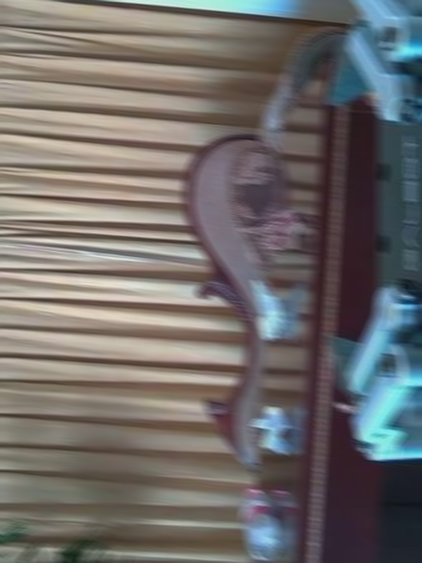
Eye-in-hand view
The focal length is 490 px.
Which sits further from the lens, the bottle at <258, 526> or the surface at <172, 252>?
The surface at <172, 252>.
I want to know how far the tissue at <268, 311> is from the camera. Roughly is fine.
1.1 m.
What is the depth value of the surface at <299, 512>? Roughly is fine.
0.9 m.
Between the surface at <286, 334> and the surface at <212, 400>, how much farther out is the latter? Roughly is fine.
1.5 m.
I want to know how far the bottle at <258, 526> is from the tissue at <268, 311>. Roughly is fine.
0.4 m.
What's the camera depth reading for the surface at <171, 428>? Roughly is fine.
3.0 m.
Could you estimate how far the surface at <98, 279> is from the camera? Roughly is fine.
3.0 m.
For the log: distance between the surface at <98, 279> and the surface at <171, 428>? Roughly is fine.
1.0 m.
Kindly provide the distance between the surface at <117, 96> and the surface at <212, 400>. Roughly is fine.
1.9 m.
